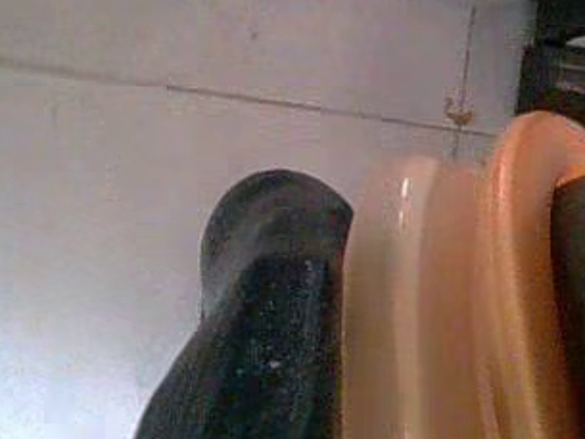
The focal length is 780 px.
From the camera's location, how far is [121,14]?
0.627 meters

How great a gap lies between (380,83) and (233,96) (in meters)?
0.123

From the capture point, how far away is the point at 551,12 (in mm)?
587

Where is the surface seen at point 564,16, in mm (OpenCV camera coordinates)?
(206, -154, 563)

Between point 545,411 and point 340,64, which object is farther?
point 340,64

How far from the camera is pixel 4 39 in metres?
0.622

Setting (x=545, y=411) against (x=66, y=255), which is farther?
(x=66, y=255)

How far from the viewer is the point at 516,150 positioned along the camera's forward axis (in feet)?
0.289

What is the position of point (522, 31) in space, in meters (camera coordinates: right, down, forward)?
(0.196, -0.160, 0.639)

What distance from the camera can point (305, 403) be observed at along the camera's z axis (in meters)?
0.065

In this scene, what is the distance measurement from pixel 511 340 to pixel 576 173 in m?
0.029

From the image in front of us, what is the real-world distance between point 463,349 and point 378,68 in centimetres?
59.3

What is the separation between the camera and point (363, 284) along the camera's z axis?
0.083 m

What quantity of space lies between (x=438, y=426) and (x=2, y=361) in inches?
24.76

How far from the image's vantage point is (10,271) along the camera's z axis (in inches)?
25.11

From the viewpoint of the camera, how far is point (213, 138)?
2.104 ft

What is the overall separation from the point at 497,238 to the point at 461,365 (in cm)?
1.4

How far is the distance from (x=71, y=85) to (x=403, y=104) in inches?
10.48

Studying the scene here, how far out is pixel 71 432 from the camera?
652 mm

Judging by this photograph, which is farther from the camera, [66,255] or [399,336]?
[66,255]

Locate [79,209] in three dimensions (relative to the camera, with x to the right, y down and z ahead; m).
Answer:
(-0.164, -0.009, 0.638)
